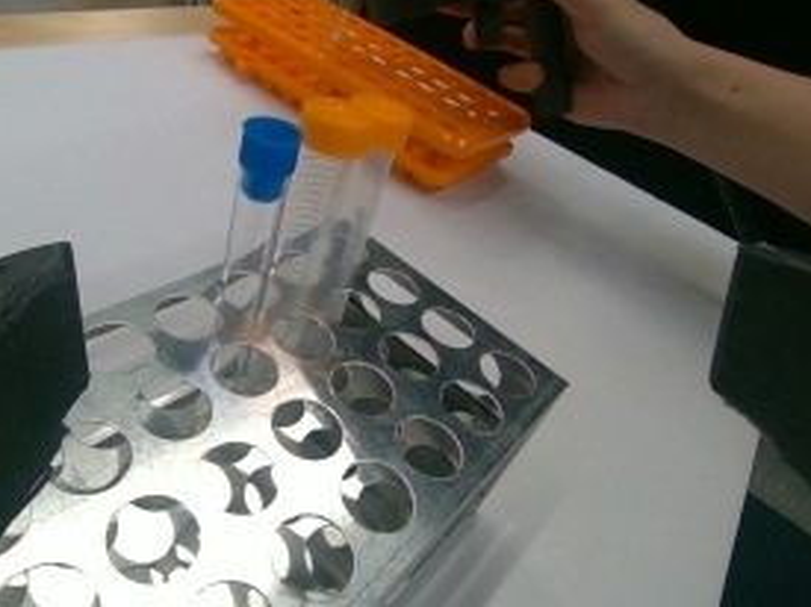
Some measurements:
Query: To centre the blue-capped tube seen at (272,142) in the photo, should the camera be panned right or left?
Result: left
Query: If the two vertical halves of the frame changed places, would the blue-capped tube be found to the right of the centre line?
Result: yes
